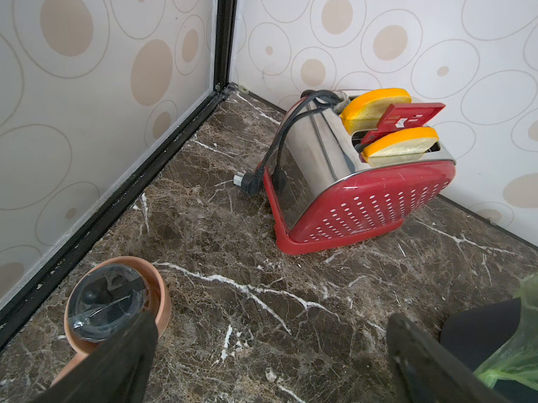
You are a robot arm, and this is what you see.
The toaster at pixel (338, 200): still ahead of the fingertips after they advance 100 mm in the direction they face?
yes
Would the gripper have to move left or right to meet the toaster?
Right!
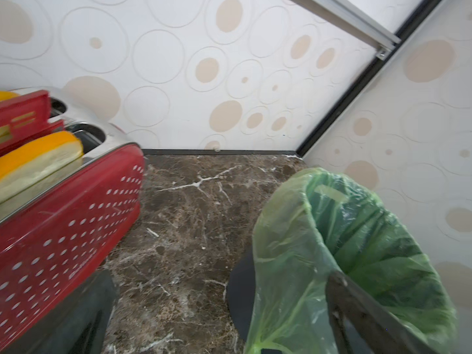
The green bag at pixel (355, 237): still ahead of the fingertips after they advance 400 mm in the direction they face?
no
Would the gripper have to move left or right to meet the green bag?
Right!
